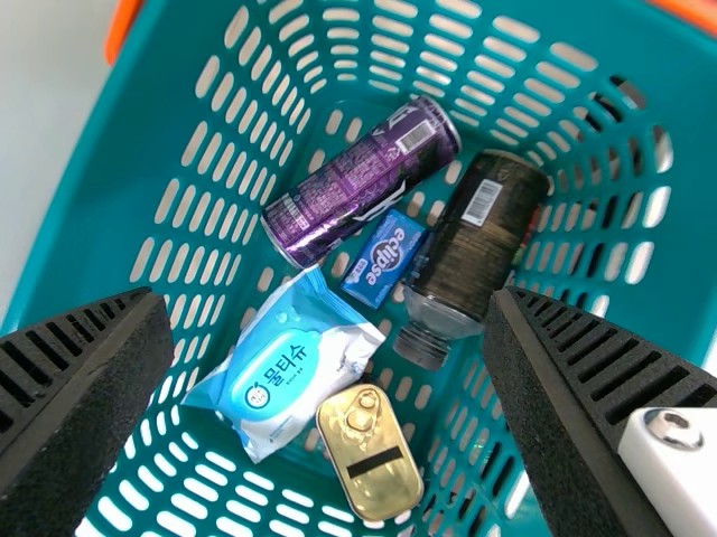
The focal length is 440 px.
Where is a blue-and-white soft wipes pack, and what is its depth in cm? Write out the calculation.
Pixel: (307, 346)
Edge pixels: (231, 420), (346, 304)
Span in the image = √((346 - 231)² + (420 - 304)²) = 163 px
Physical span ≈ 12.2 cm
Distance from the camera = focal length × physical span / span in the image = 440 × 12.2 / 163 = 32.9 cm
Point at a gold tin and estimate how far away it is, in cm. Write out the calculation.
Pixel: (356, 422)
Edge pixels: (344, 391), (396, 515)
Span in the image = √((396 - 344)² + (515 - 391)²) = 134 px
Physical span ≈ 9.9 cm
Distance from the camera = focal length × physical span / span in the image = 440 × 9.9 / 134 = 32.5 cm
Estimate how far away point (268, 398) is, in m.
0.322
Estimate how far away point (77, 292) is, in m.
0.195
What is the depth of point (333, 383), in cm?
32.6
